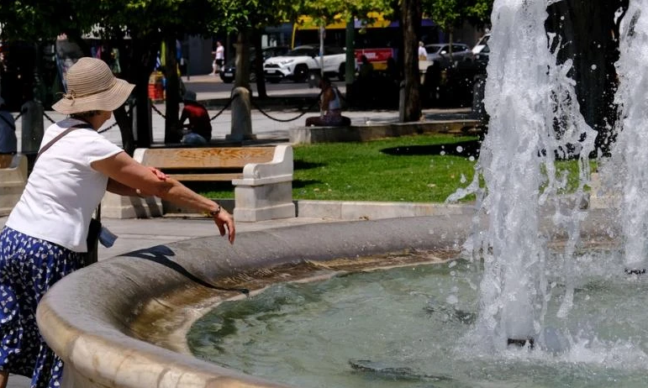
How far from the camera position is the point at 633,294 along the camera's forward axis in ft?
26.2

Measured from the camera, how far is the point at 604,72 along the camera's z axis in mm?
19698

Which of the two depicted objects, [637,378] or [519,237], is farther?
[519,237]

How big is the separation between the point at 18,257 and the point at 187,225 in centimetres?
938

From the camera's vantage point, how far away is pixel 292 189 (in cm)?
1771

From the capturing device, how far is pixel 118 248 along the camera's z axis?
41.3ft

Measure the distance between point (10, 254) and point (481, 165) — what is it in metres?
3.10

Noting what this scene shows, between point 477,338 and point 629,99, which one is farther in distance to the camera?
point 629,99

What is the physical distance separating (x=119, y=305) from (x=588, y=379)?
190cm

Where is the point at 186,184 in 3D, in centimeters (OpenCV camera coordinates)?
(-169, -12, 1722)

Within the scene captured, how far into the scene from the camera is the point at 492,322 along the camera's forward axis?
21.5 ft

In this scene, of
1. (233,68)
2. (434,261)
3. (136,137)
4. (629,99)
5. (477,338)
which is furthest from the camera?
(233,68)

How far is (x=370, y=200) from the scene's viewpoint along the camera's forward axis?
15584 millimetres

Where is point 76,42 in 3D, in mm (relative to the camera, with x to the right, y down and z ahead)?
(-3611, -2210, 20420)

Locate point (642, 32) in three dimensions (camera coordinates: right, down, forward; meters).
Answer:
(2.39, -1.22, 10.62)

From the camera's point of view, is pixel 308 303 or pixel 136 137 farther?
pixel 136 137

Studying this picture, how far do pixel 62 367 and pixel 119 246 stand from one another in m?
7.72

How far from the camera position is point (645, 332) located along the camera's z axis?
668cm

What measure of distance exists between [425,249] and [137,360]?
4663 mm

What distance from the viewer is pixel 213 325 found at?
6.31 metres

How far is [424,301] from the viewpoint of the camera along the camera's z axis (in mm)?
7437

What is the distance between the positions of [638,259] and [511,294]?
2460 millimetres

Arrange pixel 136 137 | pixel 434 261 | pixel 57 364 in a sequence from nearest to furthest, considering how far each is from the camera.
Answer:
pixel 57 364
pixel 434 261
pixel 136 137
